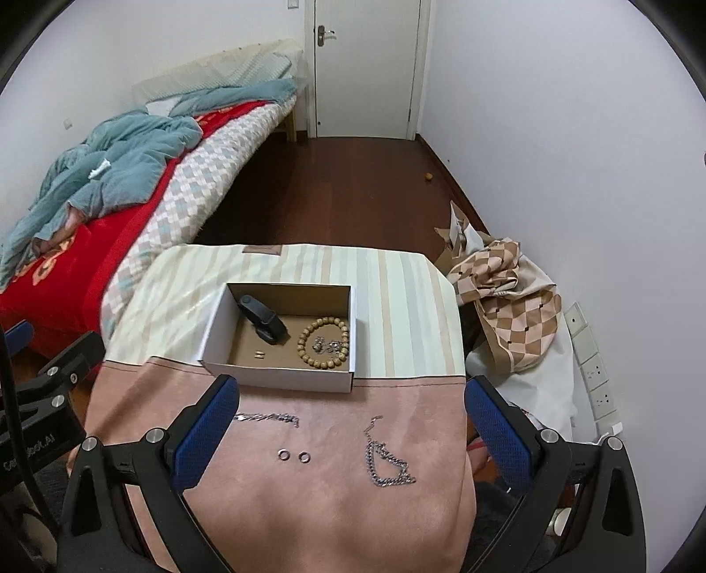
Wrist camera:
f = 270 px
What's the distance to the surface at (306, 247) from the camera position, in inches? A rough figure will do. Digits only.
19
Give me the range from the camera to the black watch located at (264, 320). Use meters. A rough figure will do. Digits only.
0.33
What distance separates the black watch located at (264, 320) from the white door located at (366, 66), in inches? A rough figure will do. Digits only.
86
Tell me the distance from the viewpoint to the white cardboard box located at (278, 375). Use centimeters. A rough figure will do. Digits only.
28
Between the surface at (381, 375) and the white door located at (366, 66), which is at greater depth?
white door located at (366, 66)
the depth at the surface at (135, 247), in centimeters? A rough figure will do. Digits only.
44
